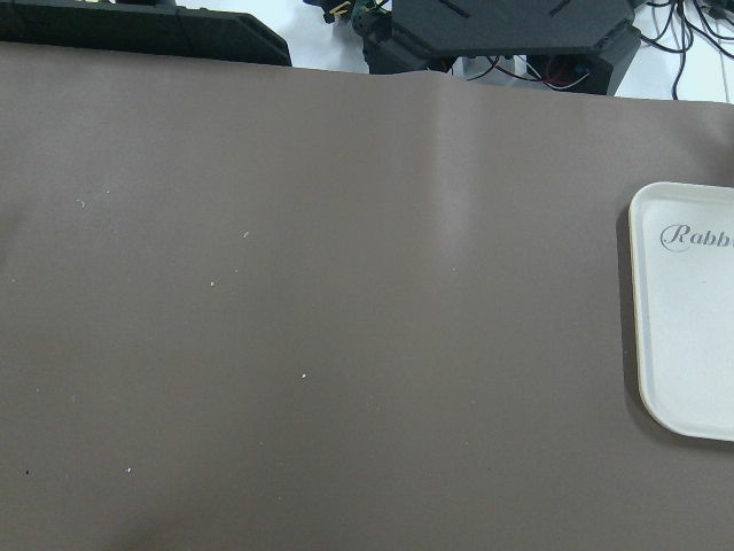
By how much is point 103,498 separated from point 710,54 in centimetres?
84.0

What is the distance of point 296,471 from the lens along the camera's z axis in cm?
40.3

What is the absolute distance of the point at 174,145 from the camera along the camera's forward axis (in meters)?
0.529

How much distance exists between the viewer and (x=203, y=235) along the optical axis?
1.596 feet

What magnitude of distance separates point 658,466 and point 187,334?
0.383 m

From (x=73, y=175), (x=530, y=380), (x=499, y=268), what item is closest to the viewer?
(x=530, y=380)

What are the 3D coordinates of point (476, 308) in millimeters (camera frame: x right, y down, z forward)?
(91, 25, 448)

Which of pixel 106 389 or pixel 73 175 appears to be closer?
pixel 106 389

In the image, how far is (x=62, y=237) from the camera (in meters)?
0.492

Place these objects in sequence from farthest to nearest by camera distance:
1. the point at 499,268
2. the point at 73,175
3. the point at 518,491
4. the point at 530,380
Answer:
1. the point at 73,175
2. the point at 499,268
3. the point at 530,380
4. the point at 518,491

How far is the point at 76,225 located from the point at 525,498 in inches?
17.84

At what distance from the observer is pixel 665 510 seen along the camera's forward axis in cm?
38.2

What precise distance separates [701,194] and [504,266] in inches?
7.54

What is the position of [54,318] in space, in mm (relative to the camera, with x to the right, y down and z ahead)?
(-271, 34, 460)

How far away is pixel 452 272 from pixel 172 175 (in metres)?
0.283

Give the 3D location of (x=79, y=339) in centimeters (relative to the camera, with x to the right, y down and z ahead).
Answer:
(-24.4, 5.1, 45.2)

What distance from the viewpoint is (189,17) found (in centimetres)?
53.4

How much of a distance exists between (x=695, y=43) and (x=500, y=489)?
2.126 ft

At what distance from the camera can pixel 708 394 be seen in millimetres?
411

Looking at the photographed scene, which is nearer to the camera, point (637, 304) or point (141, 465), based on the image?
point (141, 465)

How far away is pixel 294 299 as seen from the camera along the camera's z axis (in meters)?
0.458

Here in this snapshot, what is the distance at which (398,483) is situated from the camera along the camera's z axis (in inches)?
15.60

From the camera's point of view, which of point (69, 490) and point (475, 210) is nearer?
point (69, 490)
